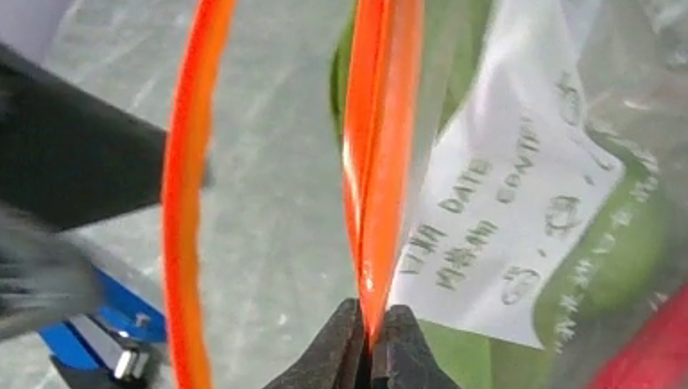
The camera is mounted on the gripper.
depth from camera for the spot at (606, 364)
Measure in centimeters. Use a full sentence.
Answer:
The distance between the lens and the spot at (606, 364) is 28 cm.
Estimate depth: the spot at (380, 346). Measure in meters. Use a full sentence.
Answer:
Seen from the camera, the spot at (380, 346) lies at a depth of 0.12 m.
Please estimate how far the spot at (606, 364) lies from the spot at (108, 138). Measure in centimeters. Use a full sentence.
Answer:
The 3D distance between the spot at (606, 364) and the spot at (108, 138) comes to 19 cm.
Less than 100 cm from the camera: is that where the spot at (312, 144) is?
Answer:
Yes
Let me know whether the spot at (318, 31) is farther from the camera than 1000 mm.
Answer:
No
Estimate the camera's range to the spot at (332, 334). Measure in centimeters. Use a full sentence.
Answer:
Along the camera's viewing axis, the spot at (332, 334) is 12 cm out.
